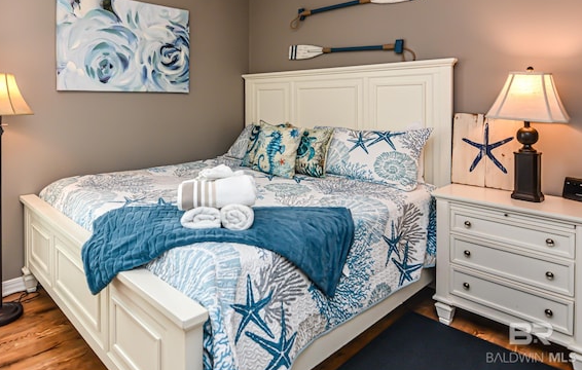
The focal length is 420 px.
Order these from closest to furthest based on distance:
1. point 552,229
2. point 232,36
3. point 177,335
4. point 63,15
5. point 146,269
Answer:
point 177,335 → point 146,269 → point 552,229 → point 63,15 → point 232,36

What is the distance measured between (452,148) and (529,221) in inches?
28.1

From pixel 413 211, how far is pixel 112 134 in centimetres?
215

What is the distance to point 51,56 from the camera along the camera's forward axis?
2.64 meters

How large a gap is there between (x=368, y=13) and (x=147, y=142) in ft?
6.23

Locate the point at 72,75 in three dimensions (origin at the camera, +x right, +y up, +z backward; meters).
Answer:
(-1.45, 0.73, -2.73)

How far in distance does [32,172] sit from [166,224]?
5.28 ft

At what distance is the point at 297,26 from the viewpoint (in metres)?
3.46

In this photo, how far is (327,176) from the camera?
2.73 meters

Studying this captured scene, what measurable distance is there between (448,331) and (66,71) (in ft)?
9.24

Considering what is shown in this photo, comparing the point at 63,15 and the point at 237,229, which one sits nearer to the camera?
the point at 237,229

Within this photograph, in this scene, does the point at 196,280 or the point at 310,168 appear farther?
the point at 310,168

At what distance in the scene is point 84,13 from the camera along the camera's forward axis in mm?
2733

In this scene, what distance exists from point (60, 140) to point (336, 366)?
2239mm

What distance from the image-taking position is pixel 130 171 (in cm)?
298

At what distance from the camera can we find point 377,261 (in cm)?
201

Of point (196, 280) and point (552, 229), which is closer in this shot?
point (196, 280)

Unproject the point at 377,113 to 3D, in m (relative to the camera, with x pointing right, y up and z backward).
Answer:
(0.60, 0.49, -2.88)

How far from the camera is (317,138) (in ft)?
9.19

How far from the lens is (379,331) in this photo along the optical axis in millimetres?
2258

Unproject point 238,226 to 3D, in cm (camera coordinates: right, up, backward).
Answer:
(-20, -16, -156)

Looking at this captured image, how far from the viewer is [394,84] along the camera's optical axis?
9.14ft

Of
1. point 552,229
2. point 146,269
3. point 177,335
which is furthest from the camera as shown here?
point 552,229
